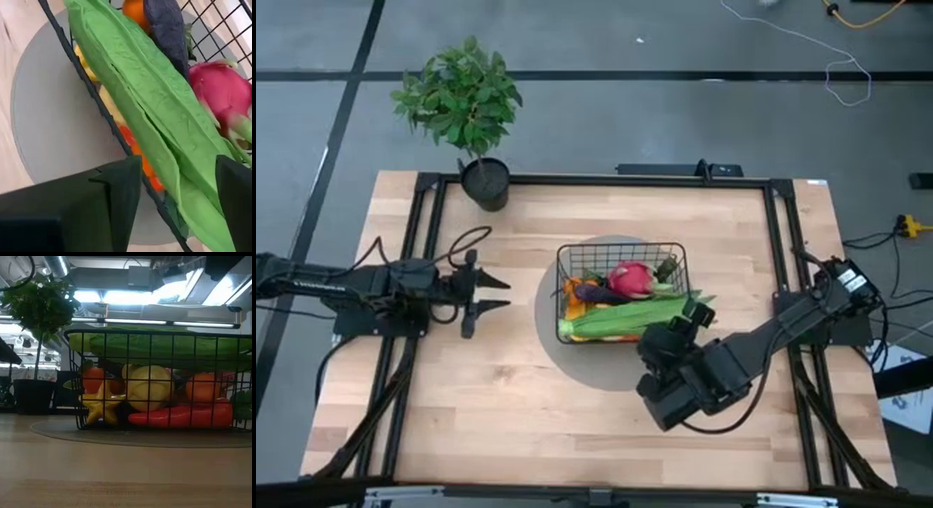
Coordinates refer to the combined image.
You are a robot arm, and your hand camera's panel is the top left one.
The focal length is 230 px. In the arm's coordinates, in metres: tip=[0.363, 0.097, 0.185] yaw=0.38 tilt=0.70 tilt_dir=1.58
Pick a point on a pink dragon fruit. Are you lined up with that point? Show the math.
Pink dragon fruit: at (225, 91)
Spot straight below the gripper: (119, 182)
Gap right in the picture ≈ 0.103 m
Gap up in the picture ≈ 0.100 m
Picture right, in the arm's axes = (cos(yaw), sin(yaw)) = (cos(0.38), sin(0.38)) = (0.929, 0.371)
Picture up, in the arm's axes = (-sin(yaw), cos(yaw)) = (-0.371, 0.929)
Move = gap right · picture right + gap up · picture up = 0.103 · (0.929, 0.371) + 0.100 · (-0.371, 0.929) = (0.059, 0.131) m
Target = tip + move = (0.363, 0.097) + (0.059, 0.131) = (0.422, 0.228) m
Length of the move = √(0.059² + 0.131²) = 0.144 m
Lined up (within 0.02 m)? 0.144 ≥ 0.02, so no
